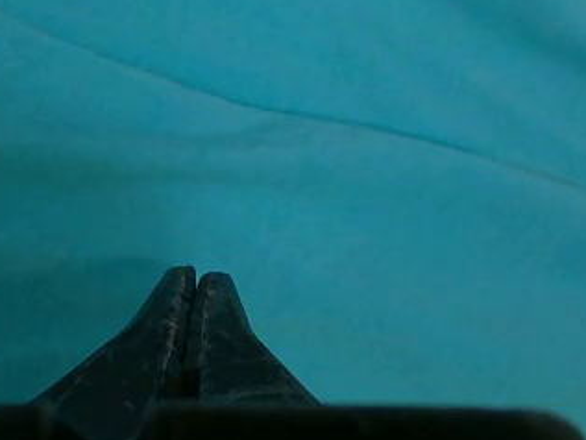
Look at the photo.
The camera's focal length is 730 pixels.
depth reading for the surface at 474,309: 20.0 centimeters
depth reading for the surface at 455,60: 19.7 centimeters
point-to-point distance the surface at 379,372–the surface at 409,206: 4.4 centimeters
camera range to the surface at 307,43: 18.8 centimeters
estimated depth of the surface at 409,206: 19.6 centimeters
